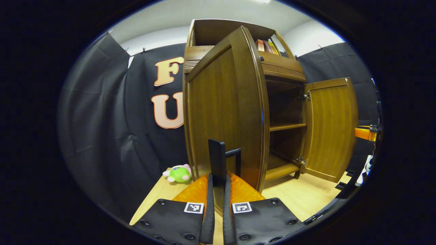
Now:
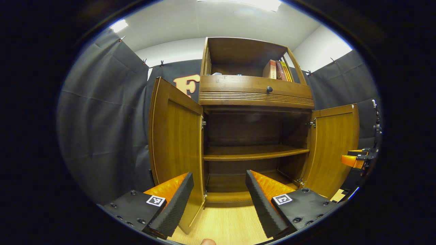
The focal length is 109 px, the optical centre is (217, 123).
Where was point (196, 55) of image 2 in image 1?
[180, 40]
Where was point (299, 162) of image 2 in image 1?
[296, 139]
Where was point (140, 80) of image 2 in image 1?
[121, 68]
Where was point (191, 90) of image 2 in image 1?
[174, 72]
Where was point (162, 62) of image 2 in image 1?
[144, 49]
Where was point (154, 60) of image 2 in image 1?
[136, 49]
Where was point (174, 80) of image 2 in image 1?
[156, 64]
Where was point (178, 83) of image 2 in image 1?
[160, 66]
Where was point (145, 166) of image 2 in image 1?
[132, 159]
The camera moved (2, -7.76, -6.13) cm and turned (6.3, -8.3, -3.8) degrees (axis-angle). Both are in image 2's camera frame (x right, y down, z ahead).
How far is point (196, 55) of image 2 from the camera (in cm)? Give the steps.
Match in image 1: (180, 40)
Lens distortion: too large to triangulate
Depth by eye ≈ 110.1 cm
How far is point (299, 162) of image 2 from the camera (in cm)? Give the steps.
Match in image 1: (296, 139)
Lens distortion: too large to triangulate
Depth by eye ≈ 47.2 cm
